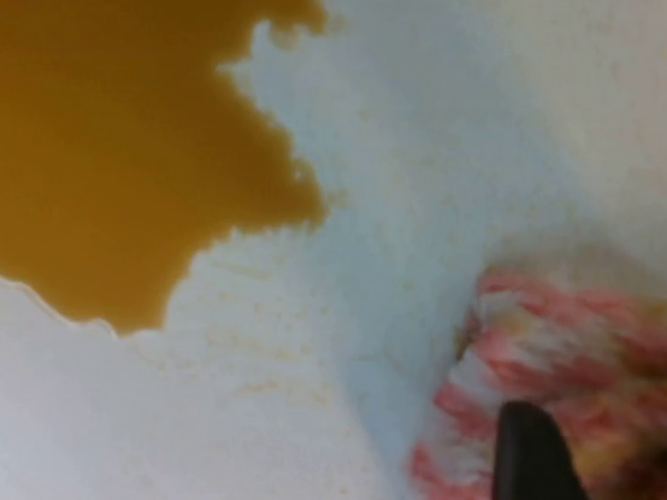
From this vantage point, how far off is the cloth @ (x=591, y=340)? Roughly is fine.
5 inches

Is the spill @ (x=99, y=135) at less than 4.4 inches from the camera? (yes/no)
no

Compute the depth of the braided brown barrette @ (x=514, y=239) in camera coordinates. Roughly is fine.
not found

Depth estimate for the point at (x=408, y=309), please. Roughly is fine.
6 inches

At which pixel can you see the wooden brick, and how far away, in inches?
wooden brick not visible

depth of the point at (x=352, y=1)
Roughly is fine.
6 inches

